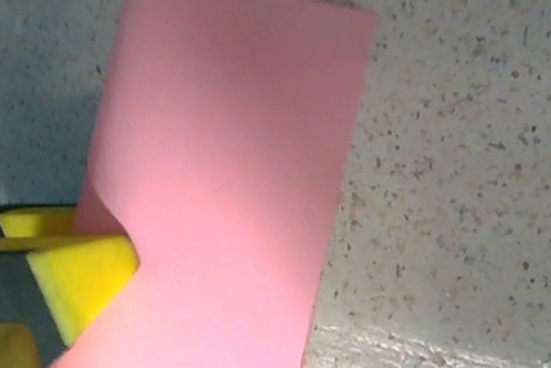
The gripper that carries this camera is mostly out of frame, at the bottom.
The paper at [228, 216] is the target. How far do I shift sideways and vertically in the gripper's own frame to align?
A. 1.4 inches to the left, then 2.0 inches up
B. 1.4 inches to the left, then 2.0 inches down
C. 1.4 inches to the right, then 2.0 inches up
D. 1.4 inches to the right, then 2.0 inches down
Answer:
B
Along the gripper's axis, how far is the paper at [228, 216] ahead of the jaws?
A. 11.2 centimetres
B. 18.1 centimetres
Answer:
A
